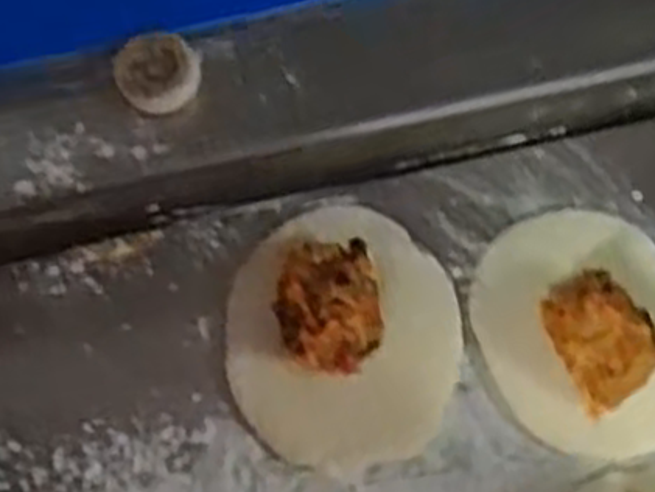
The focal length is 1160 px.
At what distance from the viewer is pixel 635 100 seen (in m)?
0.47

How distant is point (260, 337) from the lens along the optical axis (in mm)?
455

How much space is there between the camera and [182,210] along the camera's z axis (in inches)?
19.27

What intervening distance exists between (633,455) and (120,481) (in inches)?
7.67

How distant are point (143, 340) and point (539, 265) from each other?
15.9 cm

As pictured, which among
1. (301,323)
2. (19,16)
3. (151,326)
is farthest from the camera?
(19,16)

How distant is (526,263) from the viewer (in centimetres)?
45.2

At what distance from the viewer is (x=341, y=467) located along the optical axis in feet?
1.45

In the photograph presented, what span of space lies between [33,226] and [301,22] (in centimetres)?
13.1

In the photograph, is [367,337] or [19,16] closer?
[367,337]

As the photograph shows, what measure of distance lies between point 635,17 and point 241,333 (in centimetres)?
19.5

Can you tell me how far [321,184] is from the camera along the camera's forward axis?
19.28 inches

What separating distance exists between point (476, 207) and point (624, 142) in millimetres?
70

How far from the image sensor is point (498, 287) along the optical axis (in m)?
0.45

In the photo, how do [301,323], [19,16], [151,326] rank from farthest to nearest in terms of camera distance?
[19,16], [151,326], [301,323]

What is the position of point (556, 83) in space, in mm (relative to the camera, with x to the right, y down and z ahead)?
(88, -63, 442)

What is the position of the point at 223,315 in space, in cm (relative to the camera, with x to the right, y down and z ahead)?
(-4.0, 2.7, 46.8)

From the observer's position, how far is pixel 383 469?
17.32 inches

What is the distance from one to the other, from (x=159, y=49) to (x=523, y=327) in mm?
174

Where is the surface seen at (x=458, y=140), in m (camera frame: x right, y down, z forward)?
(0.053, -0.043, 0.471)

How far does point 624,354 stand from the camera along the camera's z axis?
41.3cm

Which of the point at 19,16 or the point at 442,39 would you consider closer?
the point at 442,39

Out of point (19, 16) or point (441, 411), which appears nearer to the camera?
point (441, 411)
